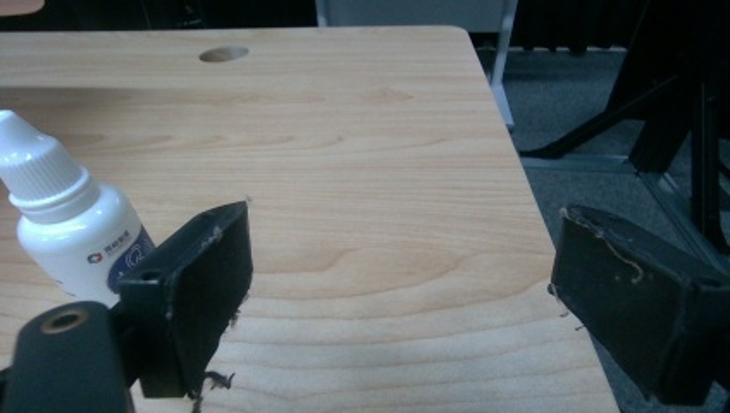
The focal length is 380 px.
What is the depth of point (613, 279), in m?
0.075
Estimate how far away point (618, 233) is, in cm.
7.7
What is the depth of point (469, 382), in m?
0.123
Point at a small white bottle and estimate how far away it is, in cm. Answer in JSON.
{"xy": [64, 228], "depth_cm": 10.9}
